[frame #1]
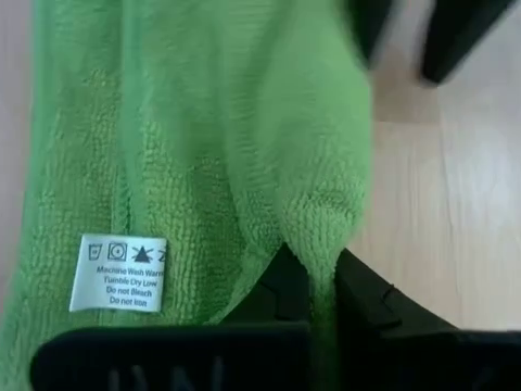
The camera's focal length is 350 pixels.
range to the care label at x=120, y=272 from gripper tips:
0.06 m
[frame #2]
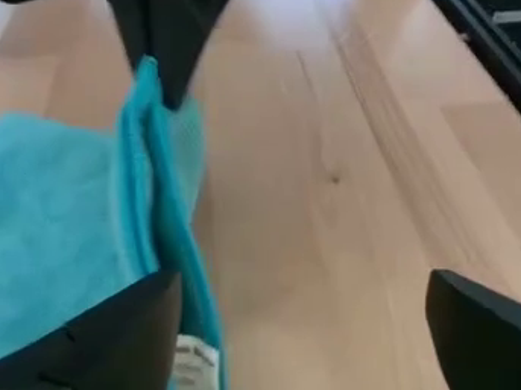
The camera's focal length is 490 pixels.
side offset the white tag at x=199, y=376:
Left: 0.03 m
